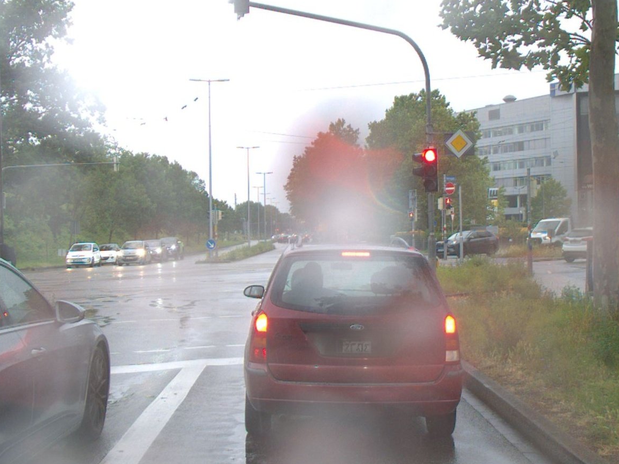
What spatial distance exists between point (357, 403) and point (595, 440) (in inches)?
71.1

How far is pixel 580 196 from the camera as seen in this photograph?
702 cm

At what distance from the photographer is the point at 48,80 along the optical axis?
206ft

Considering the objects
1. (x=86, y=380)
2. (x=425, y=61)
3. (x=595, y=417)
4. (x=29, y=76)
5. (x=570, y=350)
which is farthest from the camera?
(x=29, y=76)

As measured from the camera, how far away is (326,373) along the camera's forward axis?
6.07 meters

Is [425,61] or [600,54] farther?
[425,61]

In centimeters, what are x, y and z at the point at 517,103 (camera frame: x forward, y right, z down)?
(720, 174, -103)

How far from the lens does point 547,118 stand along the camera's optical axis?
7.14 meters

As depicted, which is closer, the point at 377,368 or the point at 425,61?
the point at 377,368

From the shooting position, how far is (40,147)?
61.0 metres

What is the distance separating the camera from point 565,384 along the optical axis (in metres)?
7.98

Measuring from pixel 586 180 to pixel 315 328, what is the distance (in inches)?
104

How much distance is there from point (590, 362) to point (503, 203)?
1973 mm

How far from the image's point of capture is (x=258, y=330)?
20.0 ft

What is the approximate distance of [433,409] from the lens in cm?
602

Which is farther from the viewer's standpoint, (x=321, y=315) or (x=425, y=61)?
(x=425, y=61)

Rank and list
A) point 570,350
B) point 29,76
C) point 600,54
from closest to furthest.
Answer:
point 600,54
point 570,350
point 29,76

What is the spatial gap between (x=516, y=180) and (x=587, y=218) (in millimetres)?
651

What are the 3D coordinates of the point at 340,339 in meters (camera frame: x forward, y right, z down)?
(6.04, 0.22, 0.72)

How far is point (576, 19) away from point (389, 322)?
2917 millimetres

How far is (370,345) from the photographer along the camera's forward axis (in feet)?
19.9

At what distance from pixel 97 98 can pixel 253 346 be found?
62754 mm

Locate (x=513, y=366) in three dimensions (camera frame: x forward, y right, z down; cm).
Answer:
(908, 215, 136)
